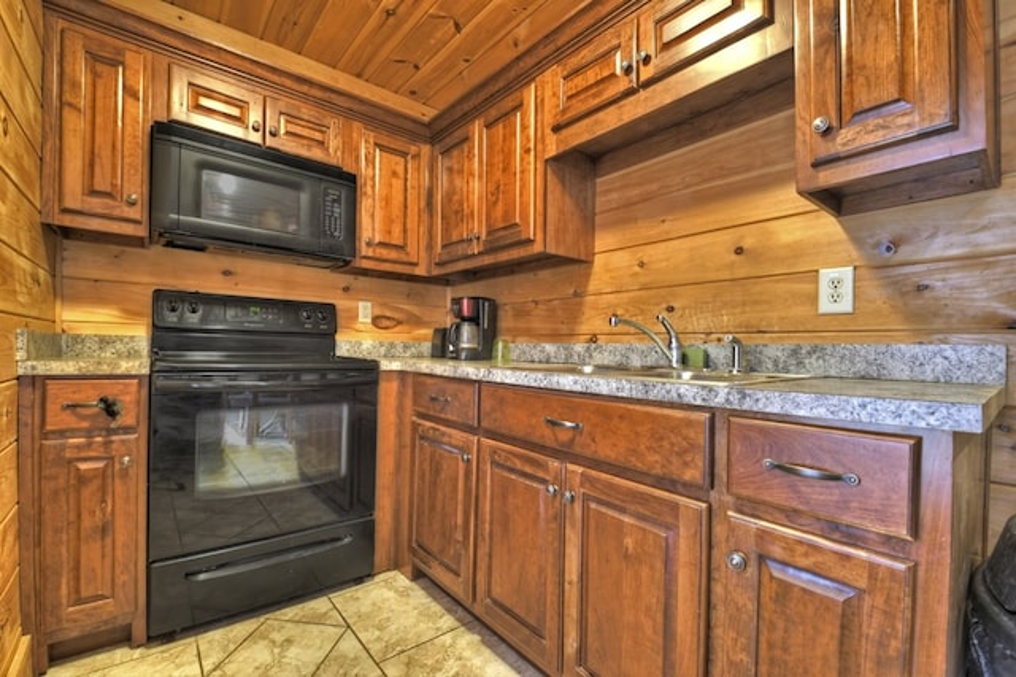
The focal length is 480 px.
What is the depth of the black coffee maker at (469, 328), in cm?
232.4
